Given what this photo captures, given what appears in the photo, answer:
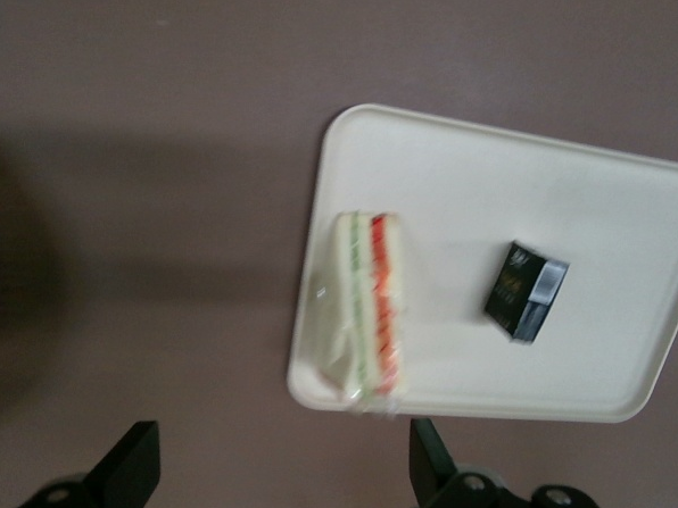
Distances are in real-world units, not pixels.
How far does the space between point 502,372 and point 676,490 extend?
0.300 metres

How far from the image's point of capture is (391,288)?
32.7 centimetres

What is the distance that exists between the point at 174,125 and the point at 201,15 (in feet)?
0.257

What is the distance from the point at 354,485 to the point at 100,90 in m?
0.419

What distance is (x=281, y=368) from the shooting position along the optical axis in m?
0.397

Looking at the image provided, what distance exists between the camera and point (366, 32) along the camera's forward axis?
1.062 feet

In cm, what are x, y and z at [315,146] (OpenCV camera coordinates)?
(-1.8, -8.4, 34.4)

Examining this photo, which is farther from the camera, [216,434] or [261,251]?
[216,434]

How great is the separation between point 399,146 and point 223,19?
0.515ft

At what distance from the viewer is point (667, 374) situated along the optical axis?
45.9cm

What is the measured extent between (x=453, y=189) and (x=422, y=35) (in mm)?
121

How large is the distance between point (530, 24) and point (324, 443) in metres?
0.407

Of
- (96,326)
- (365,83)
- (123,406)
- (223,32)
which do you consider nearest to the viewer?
(223,32)

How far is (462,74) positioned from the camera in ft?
1.119

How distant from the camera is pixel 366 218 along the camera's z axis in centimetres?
35.8

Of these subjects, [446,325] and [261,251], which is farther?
[446,325]

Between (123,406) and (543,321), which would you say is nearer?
(543,321)

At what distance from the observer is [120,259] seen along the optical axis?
349mm

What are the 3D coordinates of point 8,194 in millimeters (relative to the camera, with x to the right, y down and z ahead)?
(-241, -43, 325)

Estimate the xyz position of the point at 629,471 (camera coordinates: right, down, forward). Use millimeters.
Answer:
(332, 248, 493)

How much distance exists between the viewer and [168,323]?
0.370m

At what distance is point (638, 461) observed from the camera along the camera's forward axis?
1.612 feet

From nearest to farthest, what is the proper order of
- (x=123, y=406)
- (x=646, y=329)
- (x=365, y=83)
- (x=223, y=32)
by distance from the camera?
1. (x=223, y=32)
2. (x=365, y=83)
3. (x=123, y=406)
4. (x=646, y=329)
